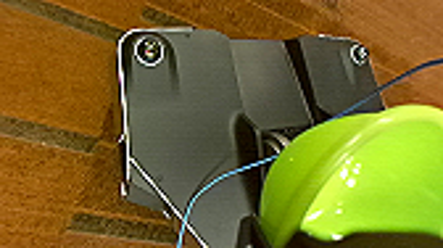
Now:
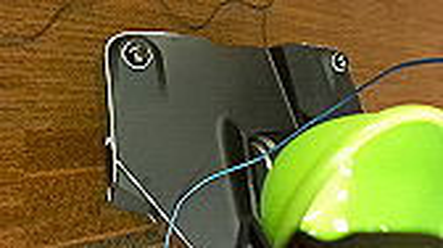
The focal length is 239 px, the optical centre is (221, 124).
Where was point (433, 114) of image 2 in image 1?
on the gripper
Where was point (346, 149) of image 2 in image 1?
on the gripper
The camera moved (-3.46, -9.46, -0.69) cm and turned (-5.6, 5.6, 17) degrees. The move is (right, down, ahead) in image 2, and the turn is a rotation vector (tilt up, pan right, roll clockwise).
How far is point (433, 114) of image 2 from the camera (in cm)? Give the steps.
Same point in image 1: it moves with the camera, so can't triangulate
Depth by eye ≈ 11.8 cm
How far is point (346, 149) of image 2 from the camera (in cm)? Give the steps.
Same point in image 1: it moves with the camera, so can't triangulate
Depth by eye ≈ 10.8 cm
